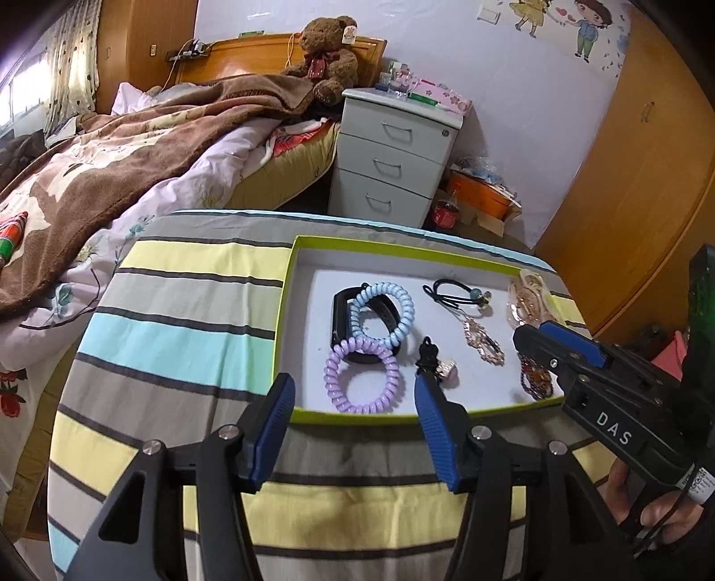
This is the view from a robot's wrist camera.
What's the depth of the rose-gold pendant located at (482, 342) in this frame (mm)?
232

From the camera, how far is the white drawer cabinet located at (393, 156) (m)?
0.828

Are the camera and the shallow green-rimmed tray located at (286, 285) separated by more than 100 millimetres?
Yes

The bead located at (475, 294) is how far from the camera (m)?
0.257

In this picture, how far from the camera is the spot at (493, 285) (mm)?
283

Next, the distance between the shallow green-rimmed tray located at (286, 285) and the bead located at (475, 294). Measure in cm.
18.2

